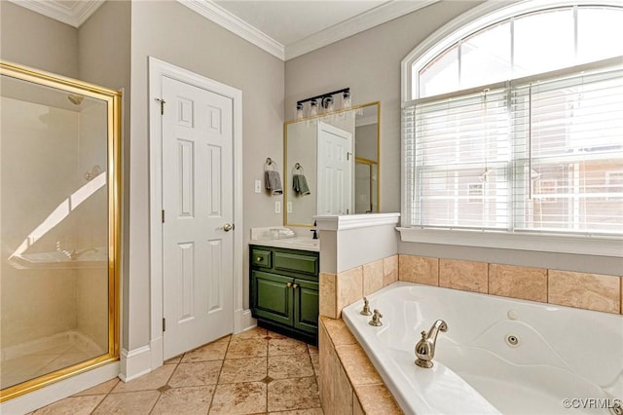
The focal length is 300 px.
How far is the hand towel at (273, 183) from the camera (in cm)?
295.9
